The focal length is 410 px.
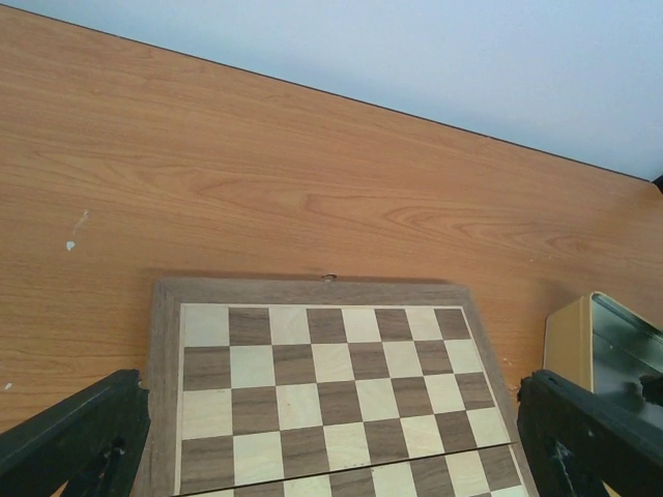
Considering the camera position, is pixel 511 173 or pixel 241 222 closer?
pixel 241 222

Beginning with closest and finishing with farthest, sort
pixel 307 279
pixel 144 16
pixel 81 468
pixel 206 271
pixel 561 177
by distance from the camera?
pixel 81 468
pixel 206 271
pixel 307 279
pixel 144 16
pixel 561 177

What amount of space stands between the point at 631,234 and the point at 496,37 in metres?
0.366

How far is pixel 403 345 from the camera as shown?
33.6 cm

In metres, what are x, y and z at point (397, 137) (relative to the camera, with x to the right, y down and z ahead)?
(0.092, -0.150, 0.541)

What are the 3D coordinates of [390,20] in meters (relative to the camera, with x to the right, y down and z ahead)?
(0.075, -0.278, 0.488)

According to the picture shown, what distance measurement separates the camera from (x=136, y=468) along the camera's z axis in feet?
0.298

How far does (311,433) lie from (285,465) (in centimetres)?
2.6

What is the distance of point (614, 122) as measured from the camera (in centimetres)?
64.9

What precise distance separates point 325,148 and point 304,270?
0.174m

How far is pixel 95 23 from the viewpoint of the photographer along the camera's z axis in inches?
18.38

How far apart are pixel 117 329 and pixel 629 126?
0.790m

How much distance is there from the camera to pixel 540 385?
3.33 inches

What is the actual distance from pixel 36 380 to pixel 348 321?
0.218 m

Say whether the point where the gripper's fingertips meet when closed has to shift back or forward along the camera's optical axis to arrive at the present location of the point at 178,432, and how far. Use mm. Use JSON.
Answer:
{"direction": "forward", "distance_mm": 151}

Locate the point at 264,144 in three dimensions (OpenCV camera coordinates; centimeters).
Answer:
(-7.0, -11.6, 44.6)

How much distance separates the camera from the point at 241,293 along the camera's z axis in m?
0.312

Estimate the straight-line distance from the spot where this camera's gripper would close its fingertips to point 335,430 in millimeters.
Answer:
204

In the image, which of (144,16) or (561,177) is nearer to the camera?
(144,16)

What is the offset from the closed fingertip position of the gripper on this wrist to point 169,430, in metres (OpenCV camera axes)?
(-0.098, 0.075, 0.150)

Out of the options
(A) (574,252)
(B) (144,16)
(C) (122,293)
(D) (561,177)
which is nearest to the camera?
(C) (122,293)

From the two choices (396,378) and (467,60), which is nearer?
(396,378)

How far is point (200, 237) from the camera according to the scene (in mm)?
354

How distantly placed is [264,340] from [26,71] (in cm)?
35.3

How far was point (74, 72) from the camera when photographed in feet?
1.339

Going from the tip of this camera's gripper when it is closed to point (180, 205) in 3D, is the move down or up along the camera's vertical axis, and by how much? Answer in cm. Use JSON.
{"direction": "up", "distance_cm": 7.5}

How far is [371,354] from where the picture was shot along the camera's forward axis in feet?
1.055
